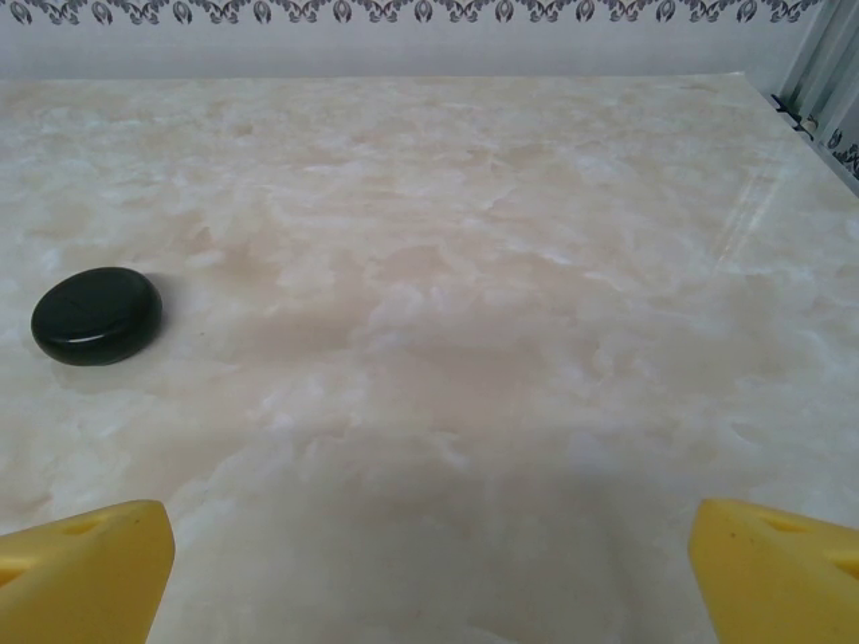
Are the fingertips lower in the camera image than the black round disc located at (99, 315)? Yep
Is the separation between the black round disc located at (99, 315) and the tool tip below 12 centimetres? Nope
